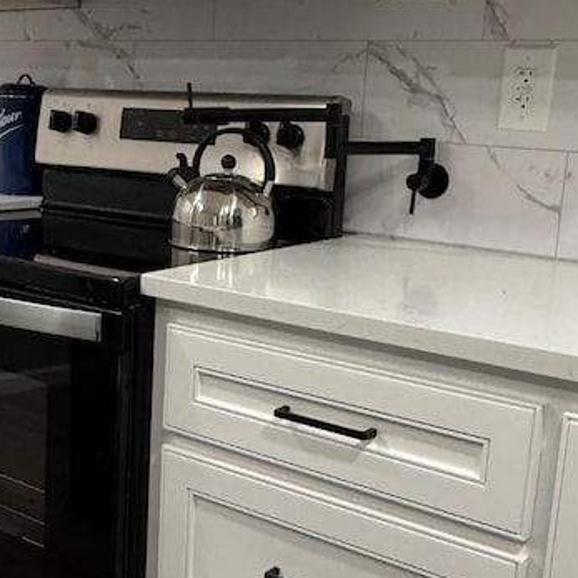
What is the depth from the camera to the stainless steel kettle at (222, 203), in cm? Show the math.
Opposite edges: (222, 127), (222, 257)
Real size across the line of sight ≈ 22.4 cm
Size in pixels = 257 - 127 = 130 px
Focal length ≈ 960 px
Distance from the camera = focal length * real size / size in pixels = 960 * 22.4 / 130 = 165.4 cm
